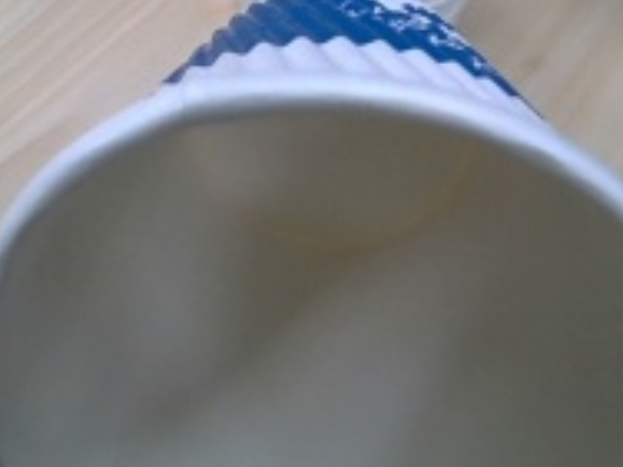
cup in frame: yep
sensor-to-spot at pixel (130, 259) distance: 10 cm
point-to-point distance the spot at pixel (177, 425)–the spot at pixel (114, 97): 15 cm
